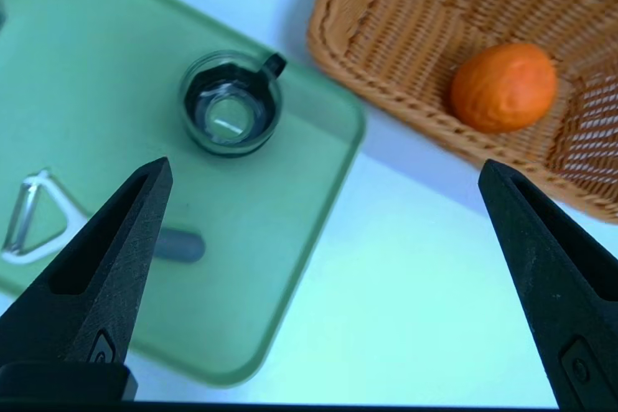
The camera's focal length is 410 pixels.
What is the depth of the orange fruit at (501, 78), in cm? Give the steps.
True size ≈ 6.9 cm
Edge pixels: (498, 44), (507, 132)
Size in the image = √((507 - 498)² + (132 - 44)²) = 88 px
Depth = focal length × true size / size in the image = 410 × 6.9 / 88 = 32.1 cm
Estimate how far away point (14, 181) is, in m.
0.309
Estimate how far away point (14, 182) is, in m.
0.308
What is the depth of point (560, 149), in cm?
38.1
